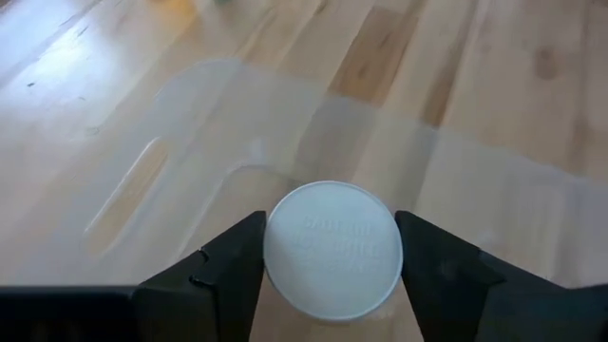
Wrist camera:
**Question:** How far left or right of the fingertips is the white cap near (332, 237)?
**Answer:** 0.2 cm to the left

